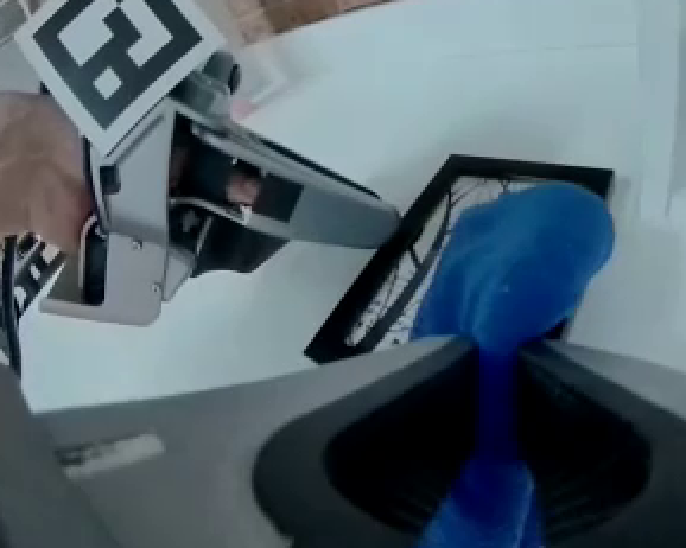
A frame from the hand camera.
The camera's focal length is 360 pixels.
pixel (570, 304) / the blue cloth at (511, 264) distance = 2.3 centimeters
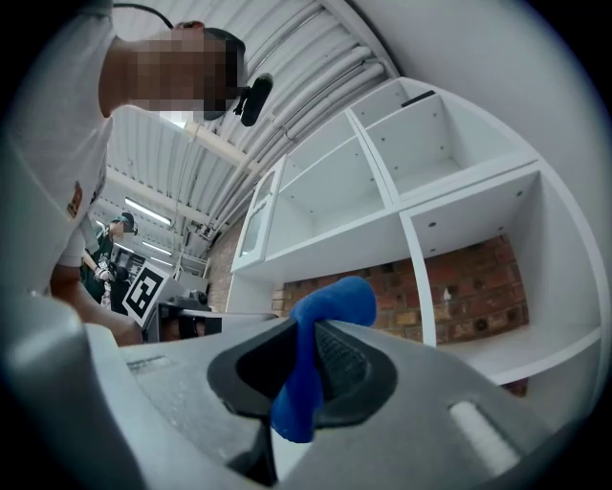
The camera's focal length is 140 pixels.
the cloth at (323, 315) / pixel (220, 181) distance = 271.2 centimeters
